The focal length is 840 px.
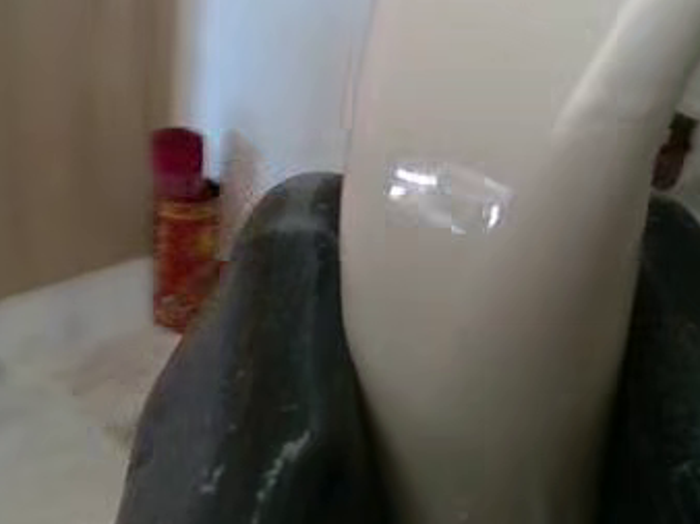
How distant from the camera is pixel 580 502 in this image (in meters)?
0.065

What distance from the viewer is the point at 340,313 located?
6.5 cm

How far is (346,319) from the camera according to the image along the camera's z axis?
6.4cm

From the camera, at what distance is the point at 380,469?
0.210 ft
